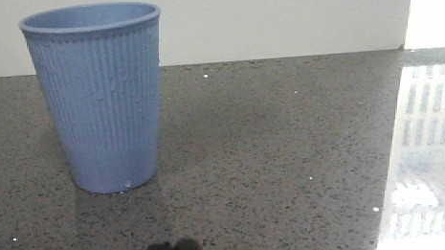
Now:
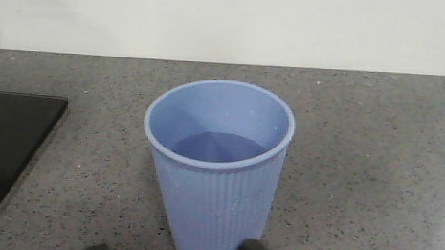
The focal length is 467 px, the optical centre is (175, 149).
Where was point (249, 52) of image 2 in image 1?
hidden
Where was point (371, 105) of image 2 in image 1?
[259, 76]
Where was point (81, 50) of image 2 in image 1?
out of view
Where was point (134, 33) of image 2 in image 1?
hidden
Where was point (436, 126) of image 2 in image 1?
[315, 81]
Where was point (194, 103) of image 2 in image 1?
[73, 23]
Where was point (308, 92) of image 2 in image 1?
[203, 75]
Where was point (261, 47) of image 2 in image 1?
hidden
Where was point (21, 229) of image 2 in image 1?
out of view
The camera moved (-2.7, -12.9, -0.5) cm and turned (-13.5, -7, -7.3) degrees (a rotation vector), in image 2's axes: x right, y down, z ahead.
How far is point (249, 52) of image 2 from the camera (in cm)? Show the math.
In image 1: hidden, so can't triangulate
Depth by eye ≈ 51.1 cm
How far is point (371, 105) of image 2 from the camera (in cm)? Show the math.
In image 1: (259, 76)
Lens distortion: small
Without the rotation = (259, 76) rotated by (13.5, 7, 7.3) degrees = (345, -31)
Disparity in y = -31 − 105 = -136 px
Pixels from centre = -31 − 149 = -180 px
Depth = (focal length × move down − pixels from centre × move ahead) / disparity = (467 × (-12.9) − (-180) × (-0.5)) / (-136) = (-6024.3 − 90) / (-136) = -6114.3 / (-136) = 45.0 cm
